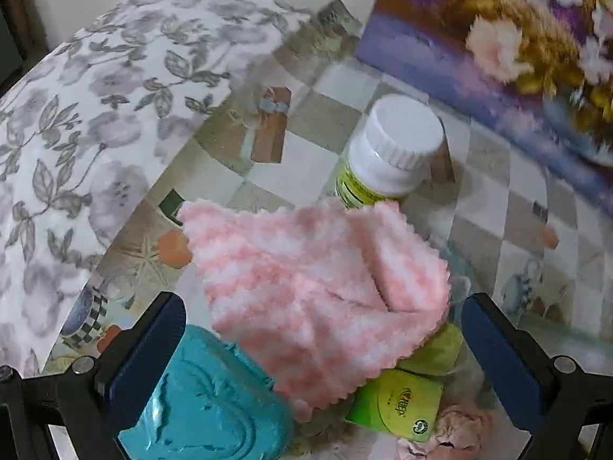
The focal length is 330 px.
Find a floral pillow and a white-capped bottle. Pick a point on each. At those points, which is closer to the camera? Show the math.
Floral pillow: pixel (56, 166), depth ≈ 23.9 cm
White-capped bottle: pixel (389, 150), depth ≈ 19.2 cm
Comparison: 19.2 < 23.9
Answer: white-capped bottle
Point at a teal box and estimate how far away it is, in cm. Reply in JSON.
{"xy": [206, 422], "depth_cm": 11.2}
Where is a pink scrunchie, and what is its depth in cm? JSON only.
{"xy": [435, 459], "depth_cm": 17.0}
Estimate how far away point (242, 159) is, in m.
0.275
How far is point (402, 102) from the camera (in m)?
0.205
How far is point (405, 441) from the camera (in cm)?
18.4
